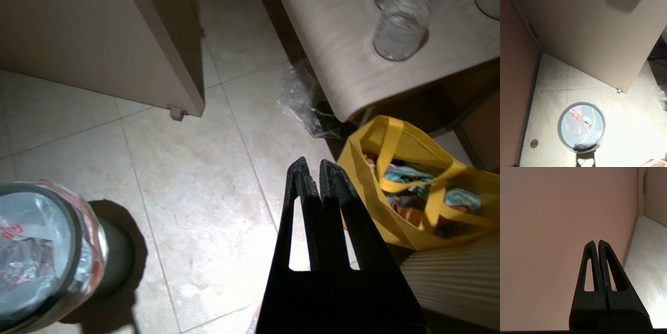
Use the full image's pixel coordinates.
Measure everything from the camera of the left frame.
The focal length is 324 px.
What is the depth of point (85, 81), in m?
0.893
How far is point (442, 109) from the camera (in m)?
0.907
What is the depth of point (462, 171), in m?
0.520
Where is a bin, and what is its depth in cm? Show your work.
Pixel: (72, 237)
Edge pixels: (37, 182), (40, 328)
Span in pixels = √((40 - 37)² + (328 - 182)²) = 146 px
Real span ≈ 25.4 cm
Distance = focal length × real span / span in pixels = 324 × 25.4 / 146 = 56.4 cm
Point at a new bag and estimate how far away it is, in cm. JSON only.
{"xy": [15, 252], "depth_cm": 61.0}
